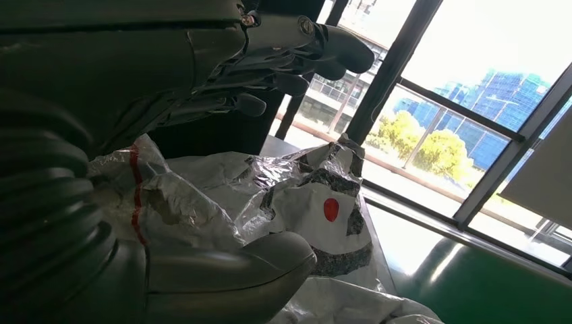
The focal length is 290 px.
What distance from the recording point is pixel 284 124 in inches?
84.62
